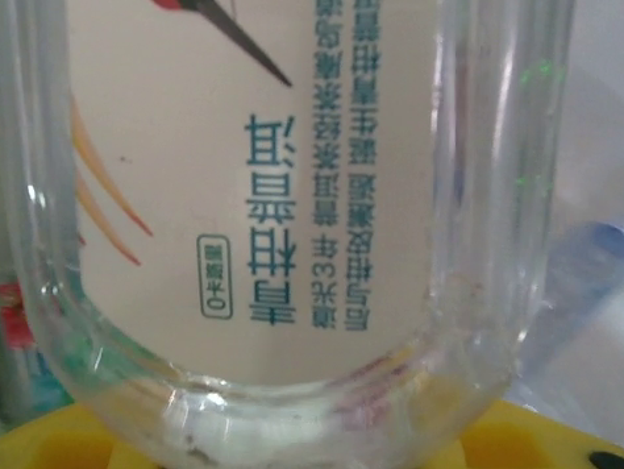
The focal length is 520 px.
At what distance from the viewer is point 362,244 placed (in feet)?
0.202

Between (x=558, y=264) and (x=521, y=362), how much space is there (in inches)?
3.69

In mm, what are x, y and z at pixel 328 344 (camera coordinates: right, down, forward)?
(2, 13, 64)

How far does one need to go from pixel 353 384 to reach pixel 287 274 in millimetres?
16

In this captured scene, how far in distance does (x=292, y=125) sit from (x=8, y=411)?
0.431m

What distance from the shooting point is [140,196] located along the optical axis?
5.9 centimetres

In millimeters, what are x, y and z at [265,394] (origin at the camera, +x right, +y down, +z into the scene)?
(-6, 20, 65)

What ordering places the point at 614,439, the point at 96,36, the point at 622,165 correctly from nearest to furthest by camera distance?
the point at 96,36, the point at 614,439, the point at 622,165

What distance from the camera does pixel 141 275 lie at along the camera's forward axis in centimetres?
6.1

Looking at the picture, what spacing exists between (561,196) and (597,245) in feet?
0.168

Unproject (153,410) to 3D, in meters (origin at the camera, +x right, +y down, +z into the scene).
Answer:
(-0.020, 0.022, 0.064)

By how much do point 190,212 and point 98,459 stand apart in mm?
39

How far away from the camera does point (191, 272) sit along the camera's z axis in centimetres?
6.1

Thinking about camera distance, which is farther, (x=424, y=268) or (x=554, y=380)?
(x=554, y=380)

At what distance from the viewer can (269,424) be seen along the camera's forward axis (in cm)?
6.5

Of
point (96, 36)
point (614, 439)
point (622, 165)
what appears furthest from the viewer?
point (622, 165)

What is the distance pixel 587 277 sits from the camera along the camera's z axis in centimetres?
45.3

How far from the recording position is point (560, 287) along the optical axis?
1.475ft

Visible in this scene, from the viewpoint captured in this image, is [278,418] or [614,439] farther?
[614,439]

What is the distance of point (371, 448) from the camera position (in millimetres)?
65

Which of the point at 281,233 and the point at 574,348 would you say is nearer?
the point at 281,233

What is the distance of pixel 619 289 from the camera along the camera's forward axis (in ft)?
1.478
